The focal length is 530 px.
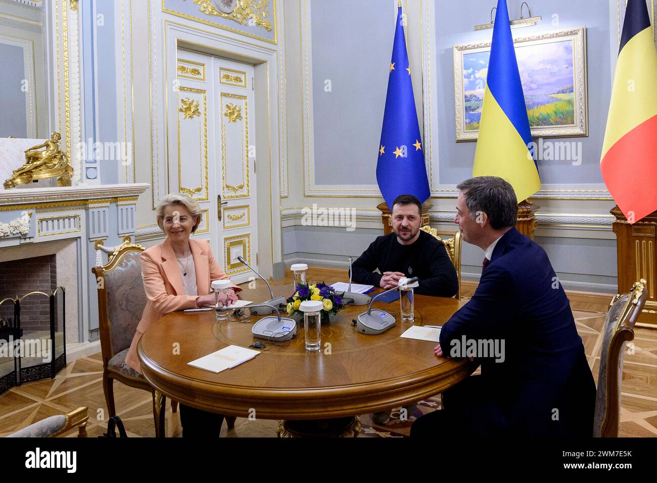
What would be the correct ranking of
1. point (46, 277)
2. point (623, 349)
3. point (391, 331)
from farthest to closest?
point (46, 277), point (391, 331), point (623, 349)

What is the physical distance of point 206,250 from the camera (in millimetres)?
2662

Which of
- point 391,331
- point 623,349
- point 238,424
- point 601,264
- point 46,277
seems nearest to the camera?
point 623,349

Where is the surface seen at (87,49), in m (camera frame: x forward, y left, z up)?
(4.00, 1.82, 1.45)

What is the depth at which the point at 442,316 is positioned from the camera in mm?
2059

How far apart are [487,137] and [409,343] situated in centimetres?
336

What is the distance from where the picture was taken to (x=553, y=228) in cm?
487

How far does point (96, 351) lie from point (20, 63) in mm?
2140

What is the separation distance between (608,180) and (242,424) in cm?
327

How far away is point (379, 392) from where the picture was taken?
1.40 metres

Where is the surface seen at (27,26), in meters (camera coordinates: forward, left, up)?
(3.79, 2.16, 1.54)

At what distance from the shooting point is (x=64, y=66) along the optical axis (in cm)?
387

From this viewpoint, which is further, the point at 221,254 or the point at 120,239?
the point at 221,254

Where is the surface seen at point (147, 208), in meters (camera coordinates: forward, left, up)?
(4.70, 1.60, 0.29)

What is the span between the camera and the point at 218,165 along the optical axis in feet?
18.3

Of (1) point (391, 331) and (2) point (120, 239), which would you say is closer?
(1) point (391, 331)

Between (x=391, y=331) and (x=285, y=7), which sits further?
(x=285, y=7)

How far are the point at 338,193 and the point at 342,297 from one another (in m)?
3.94

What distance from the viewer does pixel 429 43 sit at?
5340mm

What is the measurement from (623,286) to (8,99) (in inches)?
188

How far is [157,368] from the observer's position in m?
1.57

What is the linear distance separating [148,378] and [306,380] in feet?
1.82

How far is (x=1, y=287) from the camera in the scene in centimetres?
378
